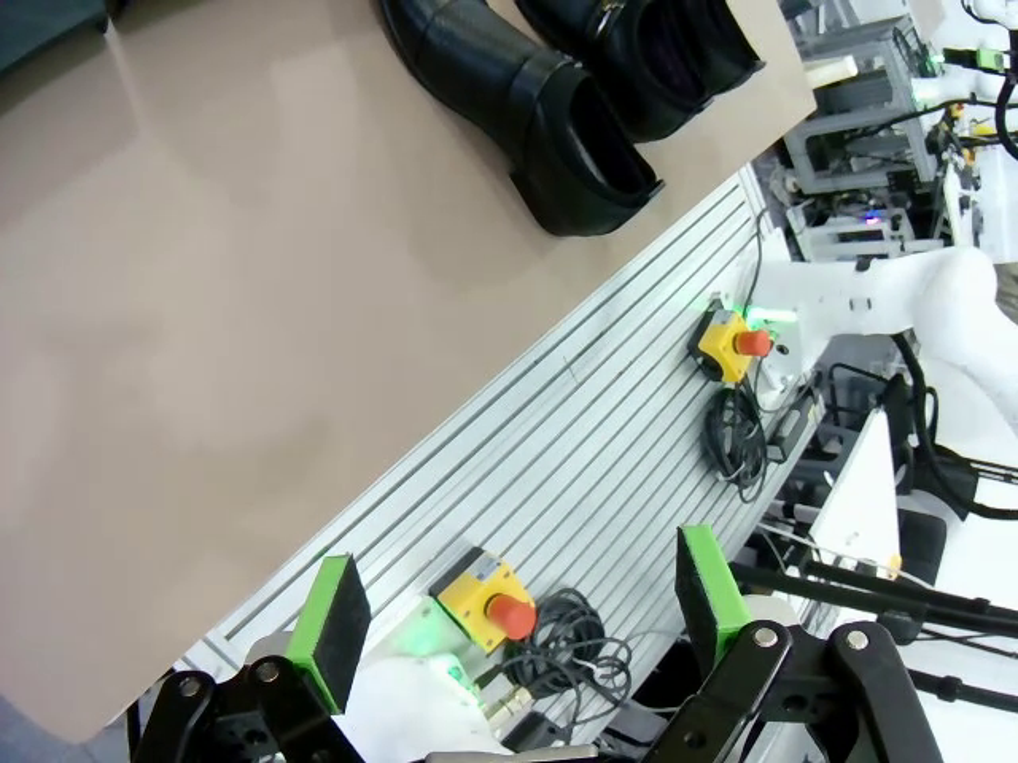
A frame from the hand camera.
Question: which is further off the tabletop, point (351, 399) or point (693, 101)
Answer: Point (693, 101).

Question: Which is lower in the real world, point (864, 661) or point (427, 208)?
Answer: Point (427, 208).

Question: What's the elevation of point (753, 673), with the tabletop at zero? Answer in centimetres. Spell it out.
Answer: Thirty-three centimetres.

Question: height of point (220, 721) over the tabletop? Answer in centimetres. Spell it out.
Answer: Twenty-seven centimetres.

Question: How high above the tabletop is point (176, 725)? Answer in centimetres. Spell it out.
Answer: Twenty-seven centimetres.

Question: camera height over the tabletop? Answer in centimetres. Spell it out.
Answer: Thirty-six centimetres.

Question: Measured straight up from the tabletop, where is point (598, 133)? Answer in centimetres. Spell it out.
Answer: Seven centimetres.

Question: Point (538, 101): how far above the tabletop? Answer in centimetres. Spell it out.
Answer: Eight centimetres.

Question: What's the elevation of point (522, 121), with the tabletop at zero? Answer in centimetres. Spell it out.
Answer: Seven centimetres.

